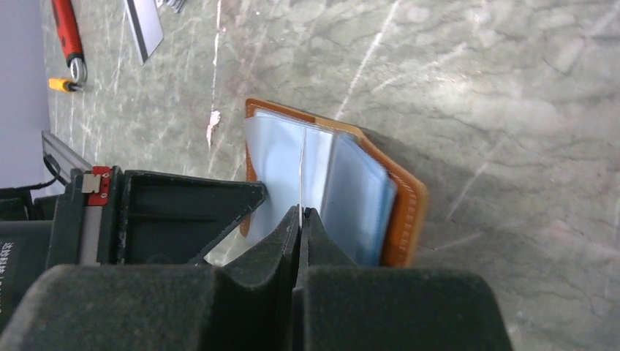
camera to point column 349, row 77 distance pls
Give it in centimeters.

It's 16.8 centimeters away.

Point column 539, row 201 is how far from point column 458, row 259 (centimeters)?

Estimated: 4.2 centimeters.

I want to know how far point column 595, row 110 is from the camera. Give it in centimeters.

I'd estimate 10.8 centimeters.

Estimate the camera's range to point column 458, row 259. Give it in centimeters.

Roughly 14.4 centimeters from the viewpoint.

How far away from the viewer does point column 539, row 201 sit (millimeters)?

Roughly 122 millimeters from the viewpoint.

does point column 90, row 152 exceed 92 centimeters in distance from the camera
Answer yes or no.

No.

